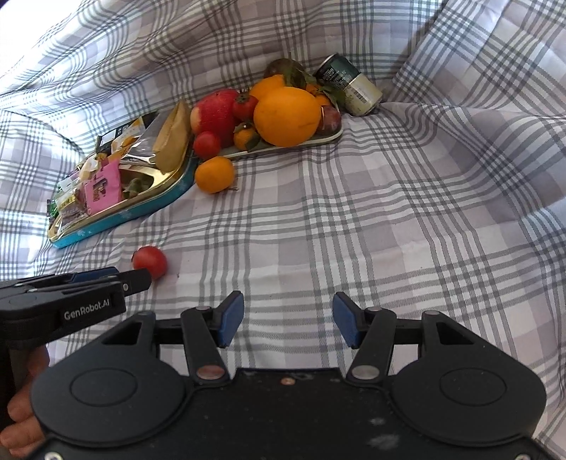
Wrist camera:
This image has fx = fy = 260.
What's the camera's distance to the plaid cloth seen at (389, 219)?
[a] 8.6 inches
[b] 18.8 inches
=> a
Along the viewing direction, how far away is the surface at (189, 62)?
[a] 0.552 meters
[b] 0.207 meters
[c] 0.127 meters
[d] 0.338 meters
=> d
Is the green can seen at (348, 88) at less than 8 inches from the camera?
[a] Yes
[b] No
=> b
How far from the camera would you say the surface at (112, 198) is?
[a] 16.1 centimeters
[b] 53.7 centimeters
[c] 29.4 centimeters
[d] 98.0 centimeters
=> c
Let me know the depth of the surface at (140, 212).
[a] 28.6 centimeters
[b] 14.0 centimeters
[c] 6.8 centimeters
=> a
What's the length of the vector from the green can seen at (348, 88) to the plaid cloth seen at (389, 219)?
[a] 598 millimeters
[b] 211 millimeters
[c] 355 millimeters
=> b
